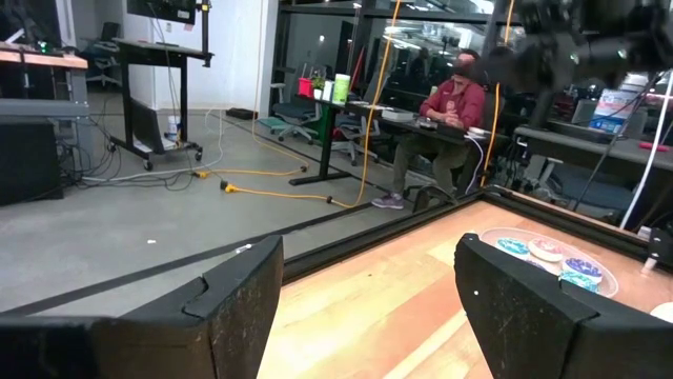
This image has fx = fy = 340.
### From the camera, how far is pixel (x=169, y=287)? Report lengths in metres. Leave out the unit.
1.47

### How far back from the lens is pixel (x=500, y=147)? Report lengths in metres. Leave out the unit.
2.05

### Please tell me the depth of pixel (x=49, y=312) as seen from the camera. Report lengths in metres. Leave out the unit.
1.24

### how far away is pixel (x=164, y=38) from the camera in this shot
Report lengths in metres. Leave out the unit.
3.22

